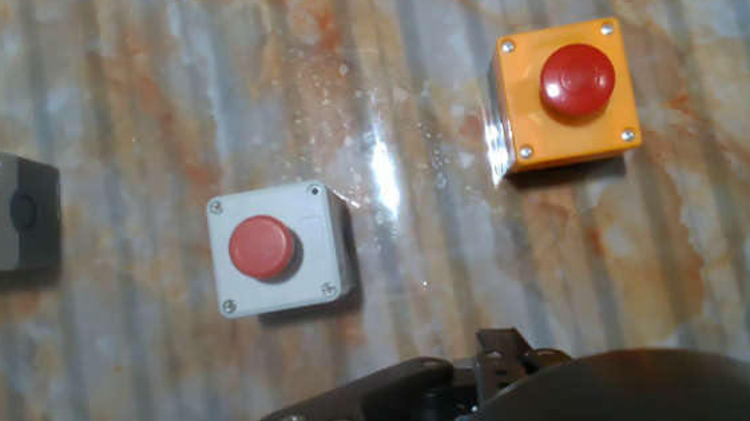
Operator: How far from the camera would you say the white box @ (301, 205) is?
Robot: Maybe 35.0cm.
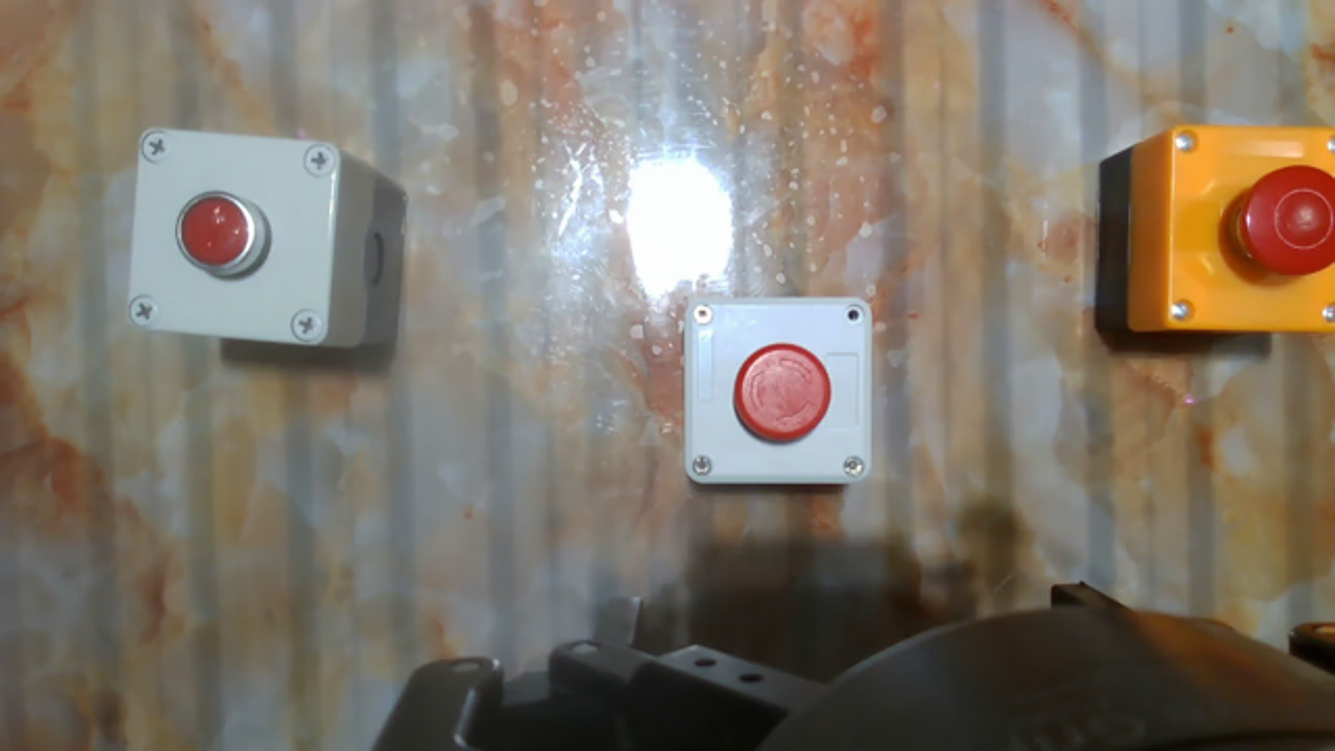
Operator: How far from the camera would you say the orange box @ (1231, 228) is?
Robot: Maybe 35.5cm.
